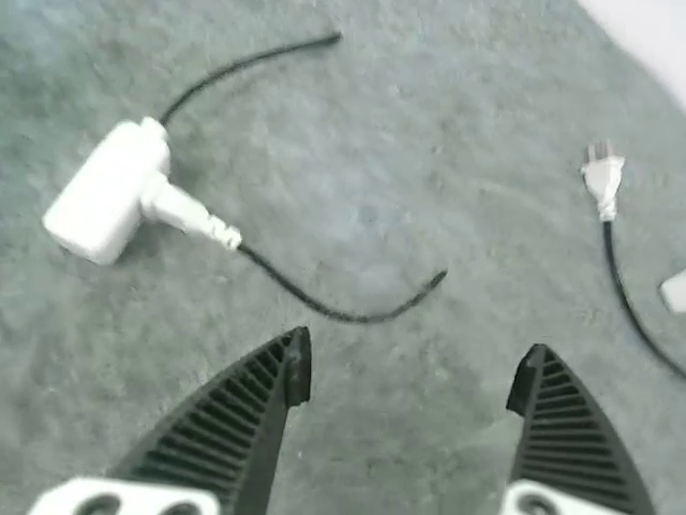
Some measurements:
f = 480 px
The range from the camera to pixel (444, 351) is 238 millimetres.
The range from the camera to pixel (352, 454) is 205 millimetres.
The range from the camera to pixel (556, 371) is 119 millimetres.
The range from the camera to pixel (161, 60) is 222 millimetres.
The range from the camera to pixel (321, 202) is 233 millimetres.
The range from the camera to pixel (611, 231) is 314 millimetres.
